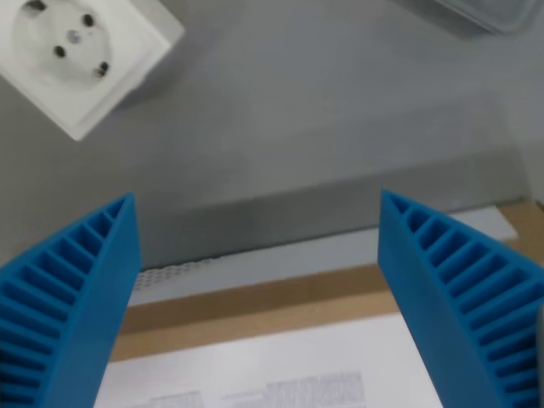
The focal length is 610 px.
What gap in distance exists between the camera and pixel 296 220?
33.2 cm

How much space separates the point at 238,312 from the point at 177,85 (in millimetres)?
114

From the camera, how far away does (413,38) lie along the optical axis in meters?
0.294

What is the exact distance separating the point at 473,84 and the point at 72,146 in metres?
0.202

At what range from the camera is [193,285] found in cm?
31.6

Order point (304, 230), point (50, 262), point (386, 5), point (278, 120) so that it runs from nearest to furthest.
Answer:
1. point (50, 262)
2. point (386, 5)
3. point (278, 120)
4. point (304, 230)

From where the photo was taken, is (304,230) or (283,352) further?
(304,230)

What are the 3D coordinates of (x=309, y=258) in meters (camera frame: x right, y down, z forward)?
(0.019, 0.028, 0.319)

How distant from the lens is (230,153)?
0.315 meters

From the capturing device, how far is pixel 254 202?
32.6 cm

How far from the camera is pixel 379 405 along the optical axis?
305mm

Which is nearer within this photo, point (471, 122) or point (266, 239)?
point (471, 122)

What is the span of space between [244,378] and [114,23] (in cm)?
17.2

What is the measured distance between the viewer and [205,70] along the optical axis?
29.7 cm

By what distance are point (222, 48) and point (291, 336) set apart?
14.1cm

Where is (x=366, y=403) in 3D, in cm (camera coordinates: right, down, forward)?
(4.7, 9.8, 30.4)

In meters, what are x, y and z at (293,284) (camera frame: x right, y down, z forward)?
(0.010, 0.039, 0.299)

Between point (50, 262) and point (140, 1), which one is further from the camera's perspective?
point (140, 1)

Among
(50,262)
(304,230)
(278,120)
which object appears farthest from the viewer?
(304,230)

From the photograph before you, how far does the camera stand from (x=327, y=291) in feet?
0.949

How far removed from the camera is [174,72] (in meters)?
0.297

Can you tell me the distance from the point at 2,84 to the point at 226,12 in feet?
0.374

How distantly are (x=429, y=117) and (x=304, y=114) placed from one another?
62mm
